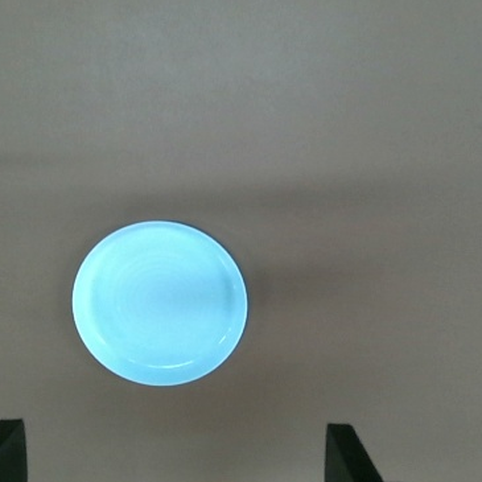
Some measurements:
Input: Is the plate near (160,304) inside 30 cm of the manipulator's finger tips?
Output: no
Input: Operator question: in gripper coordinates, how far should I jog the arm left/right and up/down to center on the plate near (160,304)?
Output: 4.5 cm left, then 4.5 cm down
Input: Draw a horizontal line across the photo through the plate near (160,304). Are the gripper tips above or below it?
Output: below
